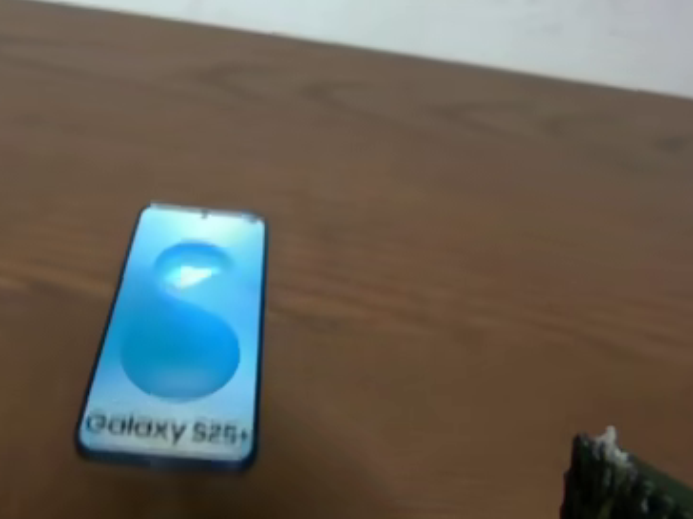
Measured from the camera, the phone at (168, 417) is 26 centimetres away.
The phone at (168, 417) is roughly 7 centimetres across.
